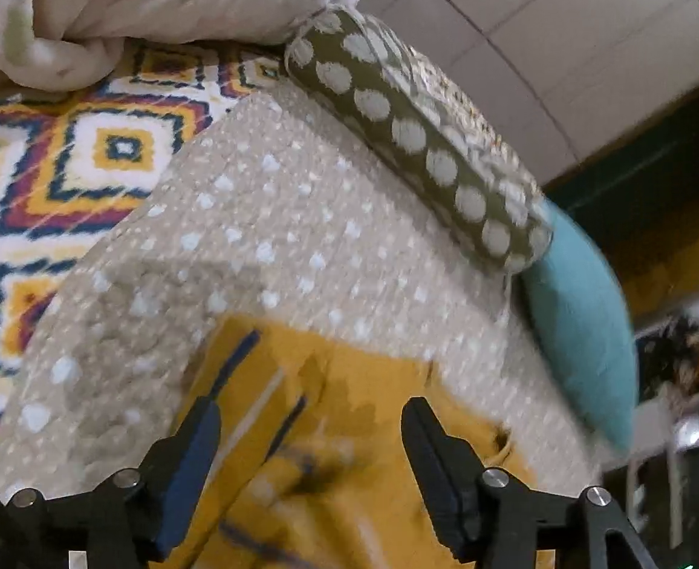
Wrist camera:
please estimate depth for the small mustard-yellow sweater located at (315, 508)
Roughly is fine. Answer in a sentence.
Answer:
The small mustard-yellow sweater located at (315, 508) lies at roughly 15 cm from the camera.
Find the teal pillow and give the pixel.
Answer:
(581, 320)
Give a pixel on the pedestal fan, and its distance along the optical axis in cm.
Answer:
I can't answer that: there isn't a pedestal fan in the photo.
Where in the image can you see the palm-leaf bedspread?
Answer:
This photo doesn't show any palm-leaf bedspread.
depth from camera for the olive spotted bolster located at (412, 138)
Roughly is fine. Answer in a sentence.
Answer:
The olive spotted bolster located at (412, 138) appears at a camera distance of 39 cm.
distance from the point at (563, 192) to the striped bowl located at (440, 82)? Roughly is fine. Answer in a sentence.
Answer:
I don't see a striped bowl.
